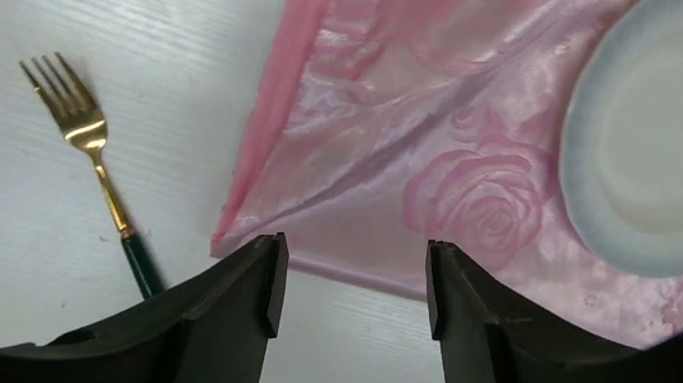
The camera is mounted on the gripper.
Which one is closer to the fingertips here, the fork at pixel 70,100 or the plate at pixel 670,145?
fork

